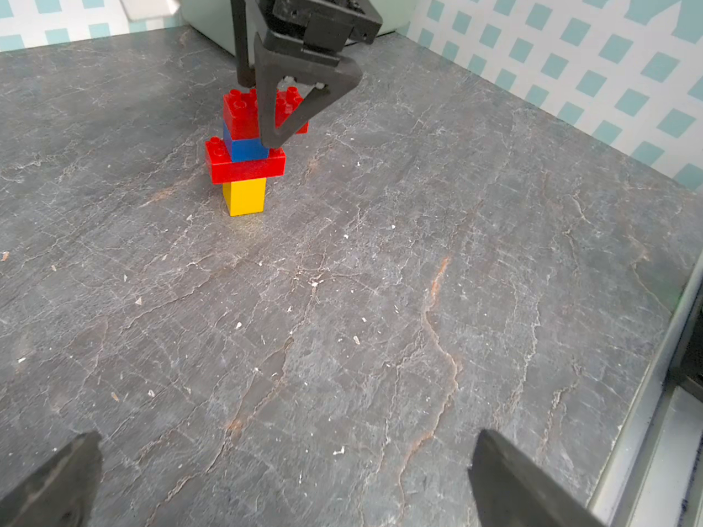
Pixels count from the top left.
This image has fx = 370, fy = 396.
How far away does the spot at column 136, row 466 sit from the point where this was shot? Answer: 19.3 cm
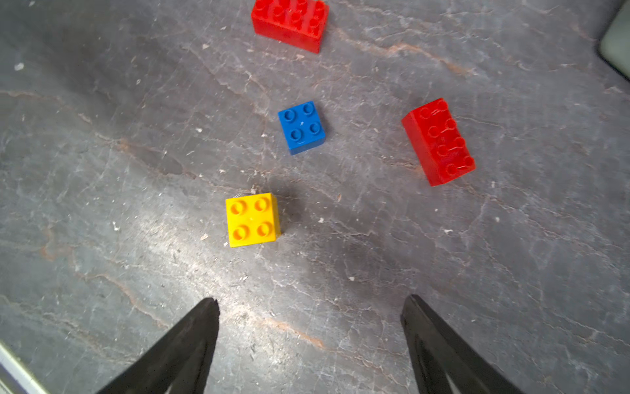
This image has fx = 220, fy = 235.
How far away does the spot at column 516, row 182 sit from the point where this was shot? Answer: 20.6 cm
